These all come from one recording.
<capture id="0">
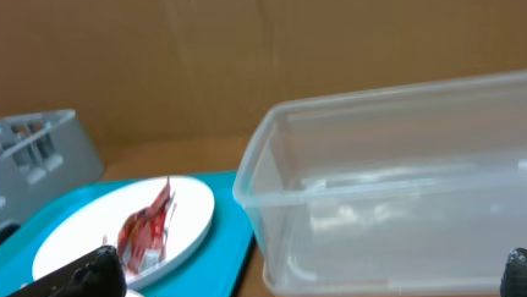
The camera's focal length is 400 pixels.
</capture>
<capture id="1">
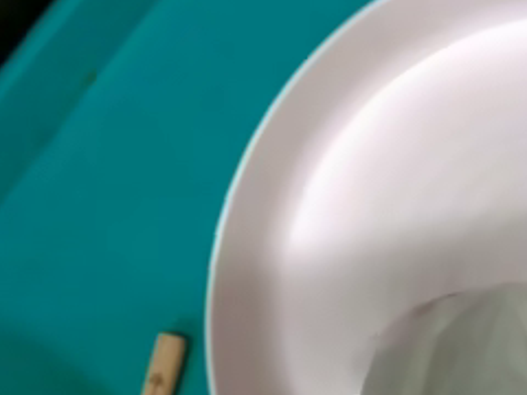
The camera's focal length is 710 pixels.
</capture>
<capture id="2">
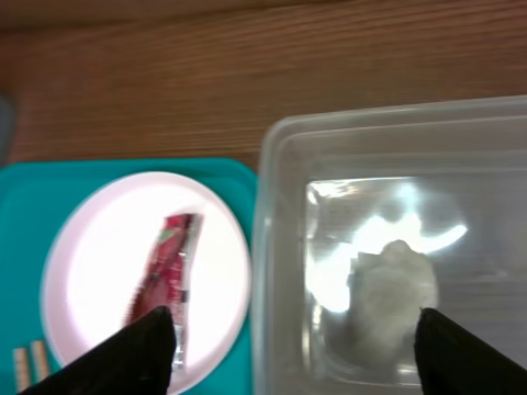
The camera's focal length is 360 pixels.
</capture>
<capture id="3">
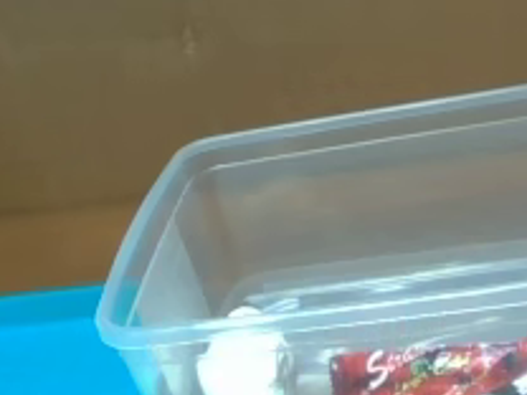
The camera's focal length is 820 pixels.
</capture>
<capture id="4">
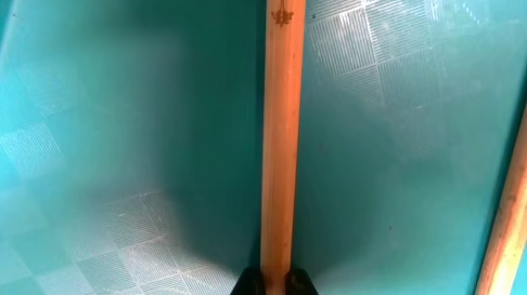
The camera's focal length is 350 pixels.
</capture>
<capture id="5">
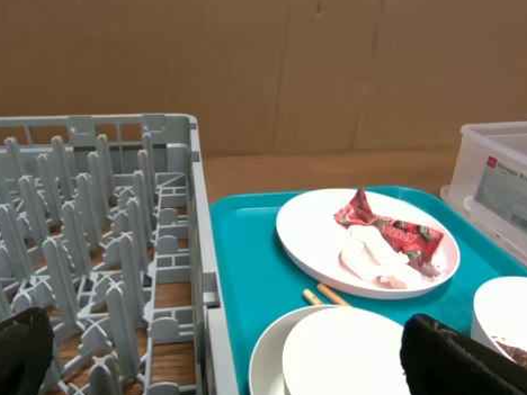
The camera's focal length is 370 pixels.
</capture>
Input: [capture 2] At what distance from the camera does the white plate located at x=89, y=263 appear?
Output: 33.3 centimeters.
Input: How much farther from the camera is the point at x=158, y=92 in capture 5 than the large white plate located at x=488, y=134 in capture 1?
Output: 37.2 centimeters.
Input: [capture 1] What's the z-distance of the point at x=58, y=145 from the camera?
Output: 21.1 centimeters.
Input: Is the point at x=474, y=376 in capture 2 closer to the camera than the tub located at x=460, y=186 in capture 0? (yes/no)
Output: Yes.
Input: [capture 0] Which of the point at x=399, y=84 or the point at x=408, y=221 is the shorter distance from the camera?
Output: The point at x=408, y=221.
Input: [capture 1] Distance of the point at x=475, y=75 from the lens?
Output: 17.4 centimeters.
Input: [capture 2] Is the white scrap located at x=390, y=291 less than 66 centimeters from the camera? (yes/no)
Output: Yes.
